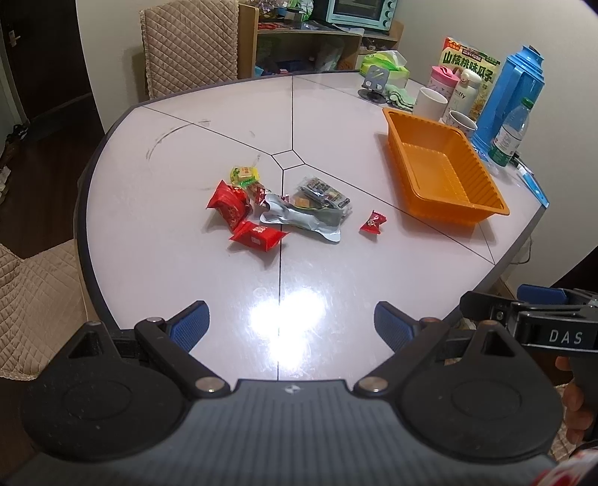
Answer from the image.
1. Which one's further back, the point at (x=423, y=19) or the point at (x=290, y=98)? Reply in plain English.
I think the point at (x=423, y=19).
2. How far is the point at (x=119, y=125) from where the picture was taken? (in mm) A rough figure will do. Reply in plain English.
Depth: 523 mm.
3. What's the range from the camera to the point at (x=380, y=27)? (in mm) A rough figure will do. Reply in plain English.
Somewhere near 1207 mm.
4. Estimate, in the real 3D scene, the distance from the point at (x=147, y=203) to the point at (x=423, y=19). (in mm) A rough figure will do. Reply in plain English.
That's roughly 1612 mm.
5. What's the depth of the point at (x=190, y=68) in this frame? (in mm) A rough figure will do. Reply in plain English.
The point at (x=190, y=68) sits about 1046 mm away.
